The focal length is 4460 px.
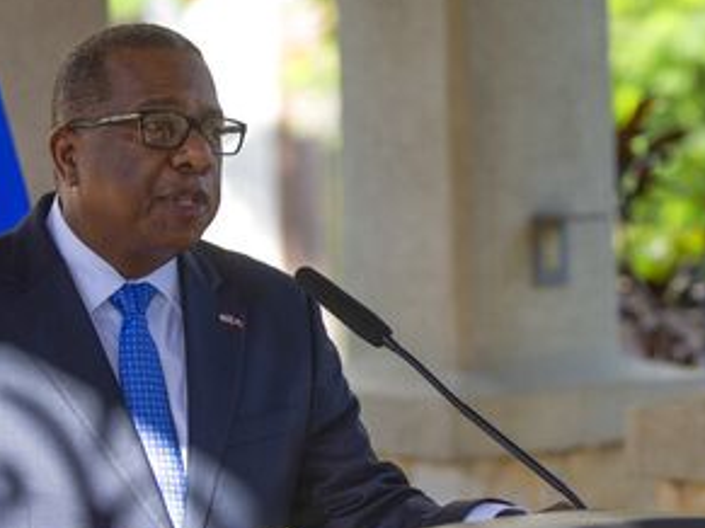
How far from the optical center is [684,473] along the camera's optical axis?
1168 cm

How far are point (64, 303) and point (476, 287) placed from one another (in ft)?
29.7

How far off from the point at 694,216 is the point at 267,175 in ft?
68.3

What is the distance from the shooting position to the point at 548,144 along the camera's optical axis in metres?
15.3

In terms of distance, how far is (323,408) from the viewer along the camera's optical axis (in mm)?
6484

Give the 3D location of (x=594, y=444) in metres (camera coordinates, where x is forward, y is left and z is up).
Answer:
(15.18, -0.83, -0.62)

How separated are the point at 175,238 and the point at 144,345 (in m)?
0.27

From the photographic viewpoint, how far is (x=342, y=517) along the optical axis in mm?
6411

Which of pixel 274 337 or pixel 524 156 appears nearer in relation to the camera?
pixel 274 337

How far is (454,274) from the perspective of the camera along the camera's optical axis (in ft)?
49.5

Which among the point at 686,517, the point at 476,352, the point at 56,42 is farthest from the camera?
the point at 476,352

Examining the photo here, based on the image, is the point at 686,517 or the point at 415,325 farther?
the point at 415,325

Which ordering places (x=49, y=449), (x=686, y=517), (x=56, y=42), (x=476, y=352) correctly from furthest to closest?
(x=476, y=352) → (x=56, y=42) → (x=49, y=449) → (x=686, y=517)

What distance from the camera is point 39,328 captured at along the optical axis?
6104 millimetres

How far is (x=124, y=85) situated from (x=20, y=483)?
21.7 inches

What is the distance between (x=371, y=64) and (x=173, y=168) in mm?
9380

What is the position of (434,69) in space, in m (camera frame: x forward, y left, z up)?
(14.93, -0.28, 0.65)

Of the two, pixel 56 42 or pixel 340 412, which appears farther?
pixel 56 42

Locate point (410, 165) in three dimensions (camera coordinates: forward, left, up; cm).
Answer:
(1519, -20, 33)

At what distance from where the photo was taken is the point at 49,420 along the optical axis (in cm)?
600

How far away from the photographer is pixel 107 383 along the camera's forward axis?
606 cm

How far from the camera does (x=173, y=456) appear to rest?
612 centimetres

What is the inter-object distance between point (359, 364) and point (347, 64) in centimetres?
111
